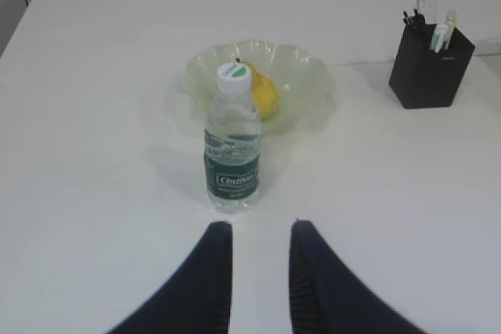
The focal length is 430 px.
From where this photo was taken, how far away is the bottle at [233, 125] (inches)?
16.0in.
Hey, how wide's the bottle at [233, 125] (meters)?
0.057m.
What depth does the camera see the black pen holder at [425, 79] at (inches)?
24.1in.
